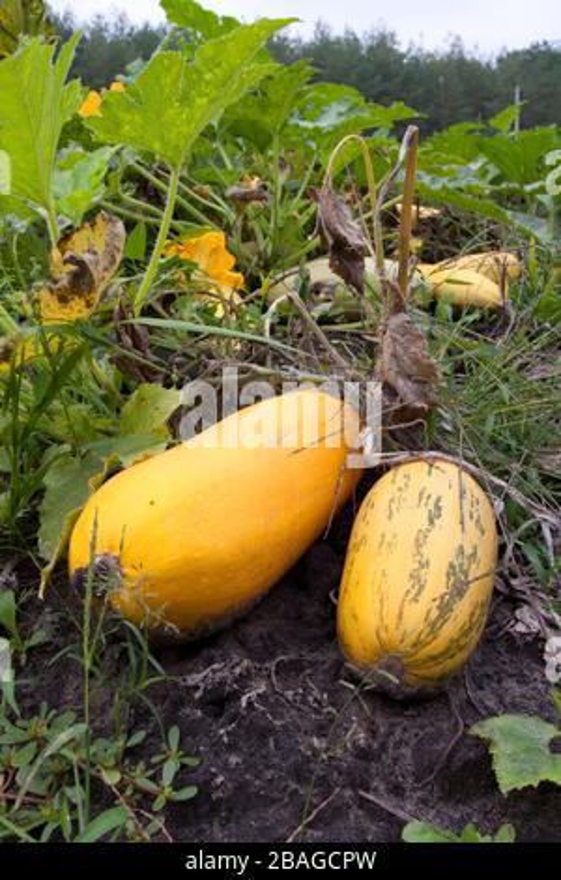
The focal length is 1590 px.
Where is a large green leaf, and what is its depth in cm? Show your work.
Pixel: (184, 94)
Edges: (107, 143), (290, 19)
Size in the image = √((290 − 107)² + (143 − 19)²) = 221 px
True size ≈ 22.6 cm
Distance = focal length × true size ÷ size in the image = 1590 × 22.6 ÷ 221 = 162.6 cm
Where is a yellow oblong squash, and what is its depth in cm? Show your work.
Pixel: (219, 513)
Edges: (77, 581), (358, 416)
Size in the image = √((358 − 77)² + (581 − 416)²) = 326 px
True size ≈ 31.5 cm
Distance = focal length × true size ÷ size in the image = 1590 × 31.5 ÷ 326 = 153.6 cm
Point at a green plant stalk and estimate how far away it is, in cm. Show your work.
Pixel: (86, 669)
Edges: (86, 822), (94, 523)
Size in the image = √((94 − 86)² + (822 − 523)²) = 299 px
True size ≈ 26.5 cm
Distance = focal length × true size ÷ size in the image = 1590 × 26.5 ÷ 299 = 140.9 cm
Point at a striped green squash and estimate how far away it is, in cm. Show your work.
Pixel: (417, 573)
Edges: (397, 684), (442, 459)
Size in the image = √((442 − 397)² + (684 − 459)²) = 229 px
True size ≈ 21.5 cm
Distance = focal length × true size ÷ size in the image = 1590 × 21.5 ÷ 229 = 149.3 cm
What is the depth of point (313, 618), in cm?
159.3
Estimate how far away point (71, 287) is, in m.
1.588
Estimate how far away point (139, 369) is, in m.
1.761
